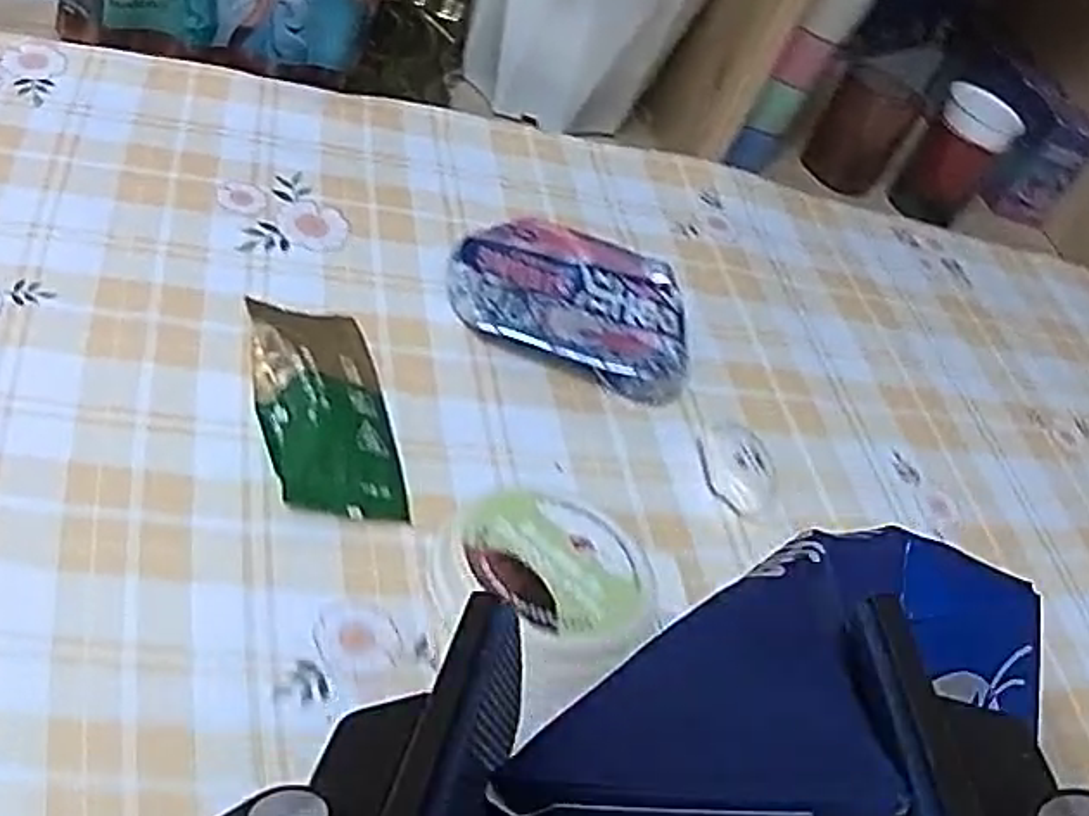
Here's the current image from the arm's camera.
As the camera sees it, on which side, left or right, is the green packet at (315, 376) free to be touched without a sideways swipe also catching the blue-purple packet at (555, 291)?
Left.
If I'm facing the camera, should I look to my left or right of the green packet at (315, 376) to find the blue-purple packet at (555, 291)?
Left.
